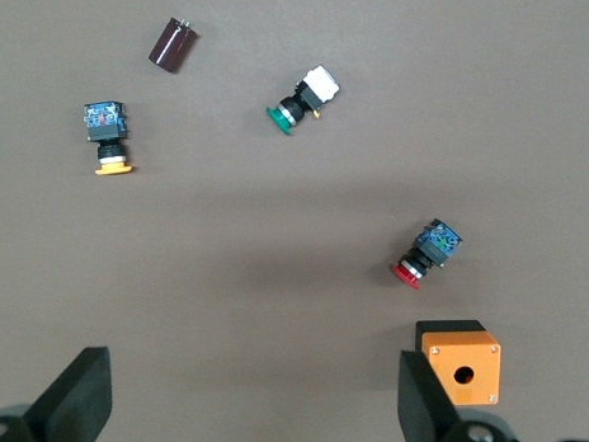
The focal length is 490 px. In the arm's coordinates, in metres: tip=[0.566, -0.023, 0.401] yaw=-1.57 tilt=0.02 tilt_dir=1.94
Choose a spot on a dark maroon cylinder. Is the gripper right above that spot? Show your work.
Dark maroon cylinder: at (177, 40)
Spot straight below the gripper: (285, 190)
Gap right in the image ≈ -0.112 m
Gap up in the image ≈ 0.166 m
Image right, in the arm's axes = (cos(yaw), sin(yaw)) = (cos(-1.57), sin(-1.57)) = (0.001, -1.000)
Image up, in the arm's axes = (-sin(yaw), cos(yaw)) = (1.000, 0.001)
Move = gap right × image right + gap up × image up = -0.112 × (0.001, -1.000) + 0.166 × (1.000, 0.001) = (0.166, 0.112) m
Target = tip + move = (0.566, -0.023) + (0.166, 0.112) = (0.732, 0.089) m
Length of the move = √(0.166² + 0.112²) = 0.200 m
Lined up (within 0.02 m)? 0.200 ≥ 0.02, so no
